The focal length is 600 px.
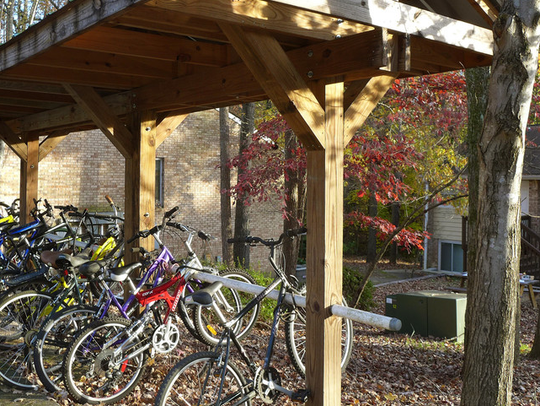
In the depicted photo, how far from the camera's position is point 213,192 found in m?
19.0

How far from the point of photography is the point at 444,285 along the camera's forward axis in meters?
17.7

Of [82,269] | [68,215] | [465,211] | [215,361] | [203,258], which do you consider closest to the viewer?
[215,361]

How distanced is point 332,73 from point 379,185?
19.2ft

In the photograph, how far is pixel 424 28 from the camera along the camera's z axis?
3.83 metres

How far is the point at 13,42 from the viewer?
4.44 m

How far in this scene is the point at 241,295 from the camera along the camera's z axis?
781 centimetres

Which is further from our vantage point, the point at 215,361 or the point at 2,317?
the point at 2,317

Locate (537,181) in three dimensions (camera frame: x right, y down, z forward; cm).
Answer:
(771, -65, 1781)

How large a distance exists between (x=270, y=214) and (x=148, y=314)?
16.0m

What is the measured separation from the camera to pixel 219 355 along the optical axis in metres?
3.65

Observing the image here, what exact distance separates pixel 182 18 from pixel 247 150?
7.17 meters

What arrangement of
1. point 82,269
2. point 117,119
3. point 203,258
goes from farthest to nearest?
point 203,258 > point 117,119 > point 82,269

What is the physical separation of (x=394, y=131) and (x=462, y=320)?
12.0 feet

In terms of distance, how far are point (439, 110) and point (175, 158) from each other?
9.35 metres

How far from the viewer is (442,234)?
20.2 meters

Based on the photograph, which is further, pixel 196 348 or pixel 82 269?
pixel 196 348

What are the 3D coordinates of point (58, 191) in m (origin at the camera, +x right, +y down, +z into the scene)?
(-5.62, -0.31, 15.59)

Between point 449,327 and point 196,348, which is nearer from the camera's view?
point 196,348

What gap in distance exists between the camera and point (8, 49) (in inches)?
179

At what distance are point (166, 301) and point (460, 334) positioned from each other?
6.19 meters

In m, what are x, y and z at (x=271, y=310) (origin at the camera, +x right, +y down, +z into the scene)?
(0.02, 1.41, 7.99)

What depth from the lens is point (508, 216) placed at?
13.3 ft
